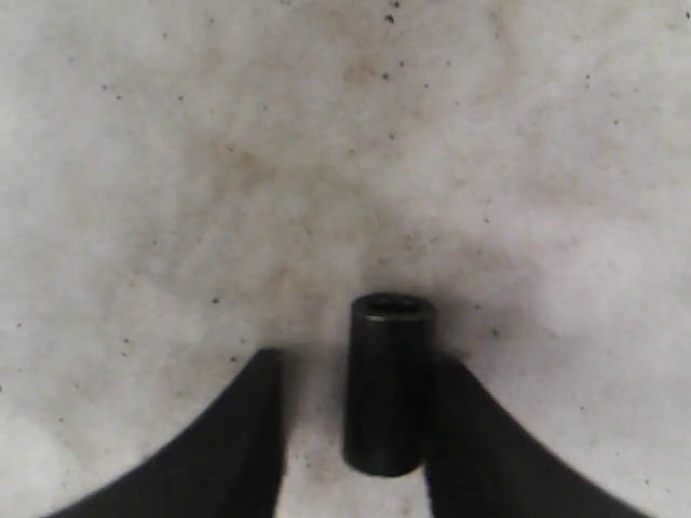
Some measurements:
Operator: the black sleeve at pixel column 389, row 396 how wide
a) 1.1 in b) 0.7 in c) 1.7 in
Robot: b)
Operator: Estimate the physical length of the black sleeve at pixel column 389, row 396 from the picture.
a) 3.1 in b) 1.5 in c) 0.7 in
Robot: b)
